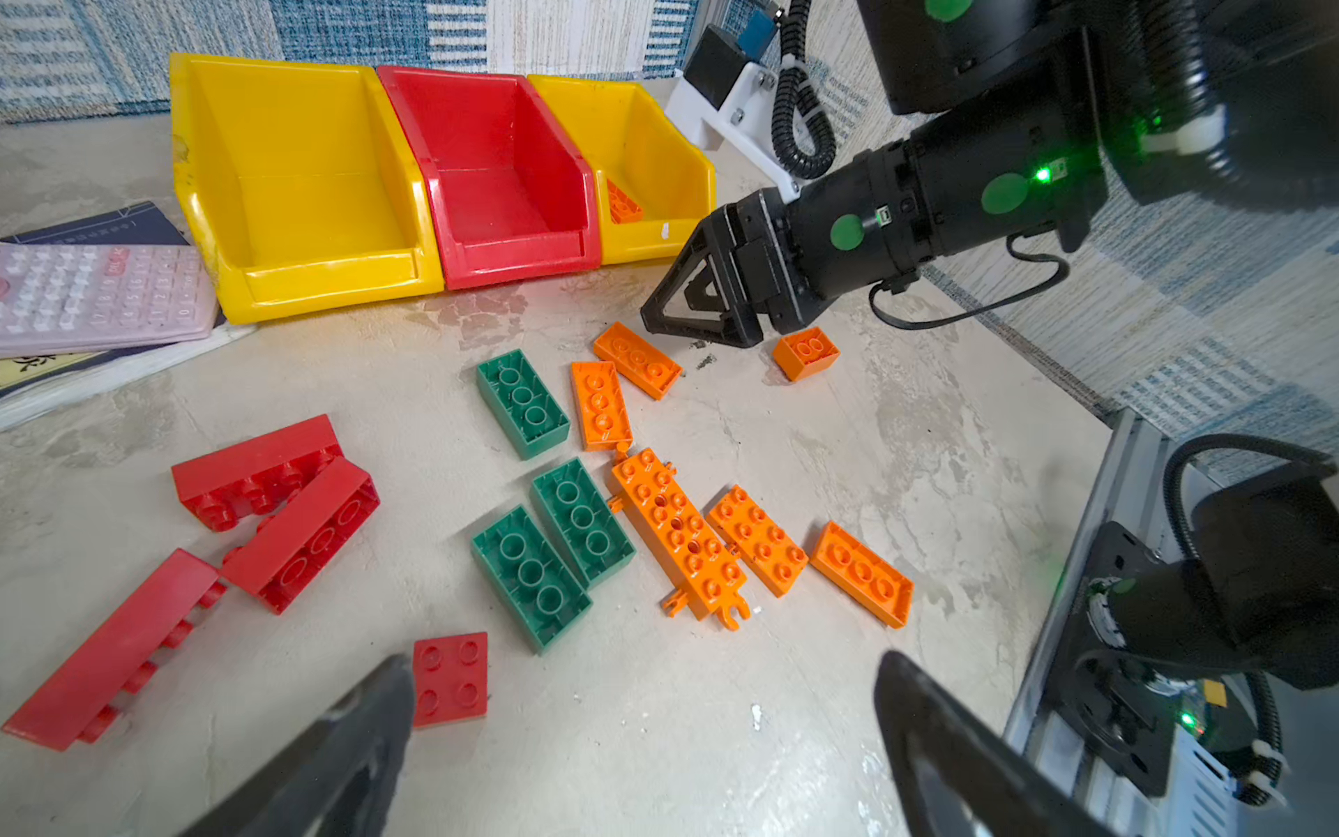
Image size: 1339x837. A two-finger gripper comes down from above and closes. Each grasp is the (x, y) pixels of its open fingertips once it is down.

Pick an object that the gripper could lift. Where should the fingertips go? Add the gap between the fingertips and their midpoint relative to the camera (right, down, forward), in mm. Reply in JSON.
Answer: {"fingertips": [[474, 435], [553, 379]], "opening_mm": 67, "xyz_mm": [-84, 1, 311]}

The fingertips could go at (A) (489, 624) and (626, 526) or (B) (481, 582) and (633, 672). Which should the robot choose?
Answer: A

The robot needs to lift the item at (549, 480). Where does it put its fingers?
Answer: [[474, 527], [623, 597]]

